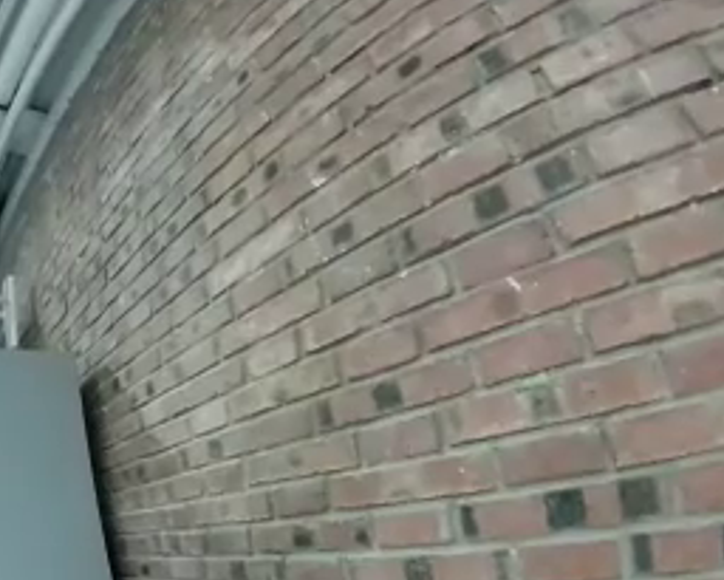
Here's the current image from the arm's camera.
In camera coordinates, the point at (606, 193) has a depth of 469 millimeters.
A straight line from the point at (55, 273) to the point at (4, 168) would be 981 millimeters long.
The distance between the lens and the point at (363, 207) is 626 millimeters.
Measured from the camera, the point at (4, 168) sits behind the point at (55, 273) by 453 millimeters.
